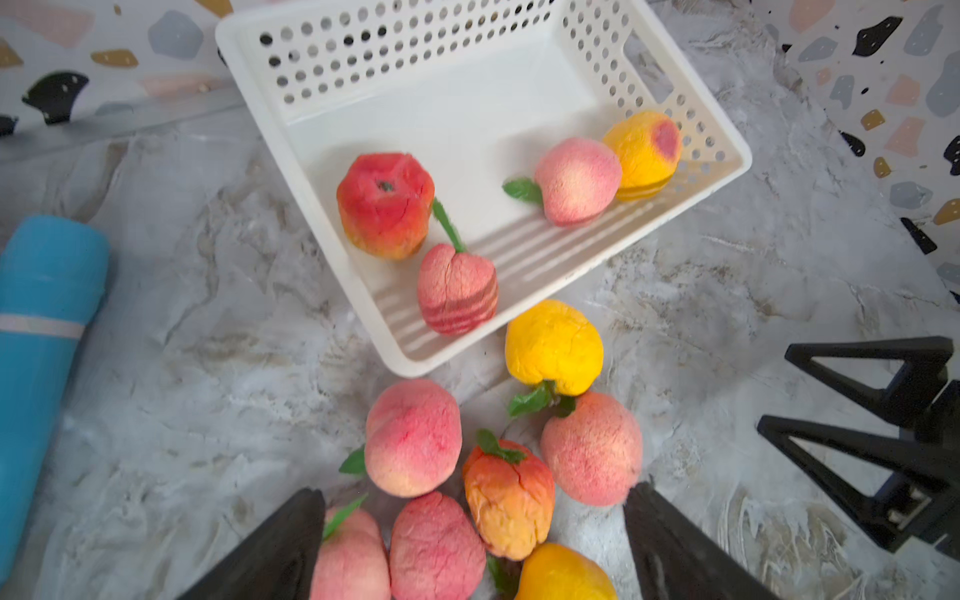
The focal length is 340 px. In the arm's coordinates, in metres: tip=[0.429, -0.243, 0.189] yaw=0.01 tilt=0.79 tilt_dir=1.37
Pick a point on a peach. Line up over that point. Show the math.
Peach: pixel (415, 440)
Spot straight below the gripper: (436, 461)
Error right in the image ≈ -0.013 m
Error up in the image ≈ 0.011 m
Image right, in the arm's axes = (cos(yaw), sin(yaw)) = (cos(0.01), sin(0.01)) = (1.000, 0.010)
Image up, in the arm's axes = (-sin(yaw), cos(yaw)) = (-0.010, 1.000)
Move = error right × image right + error up × image up = -0.013 × (1.000, 0.010) + 0.011 × (-0.010, 1.000) = (-0.013, 0.011) m
Goal = tip + move = (0.429, -0.243) + (-0.013, 0.011) = (0.416, -0.232) m
Length of the move = √((-0.013)² + 0.011²) = 0.017 m
Already lined up (within 0.02 m)? 0.017 < 0.02, so yes
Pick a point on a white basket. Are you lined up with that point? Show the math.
White basket: pixel (455, 82)
Spot straight below the gripper: (436, 461)
Error right in the image ≈ 0.013 m
Error up in the image ≈ 0.326 m
Image right, in the arm's axes = (cos(yaw), sin(yaw)) = (cos(0.01), sin(0.01)) = (1.000, 0.010)
Image up, in the arm's axes = (-sin(yaw), cos(yaw)) = (-0.010, 1.000)
Move = error right × image right + error up × image up = 0.013 × (1.000, 0.010) + 0.326 × (-0.010, 1.000) = (0.010, 0.326) m
Goal = tip + move = (0.429, -0.243) + (0.010, 0.326) = (0.439, 0.083) m
Length of the move = √(0.010² + 0.326²) = 0.326 m
Lined up (within 0.02 m)? 0.326 ≥ 0.02, so no
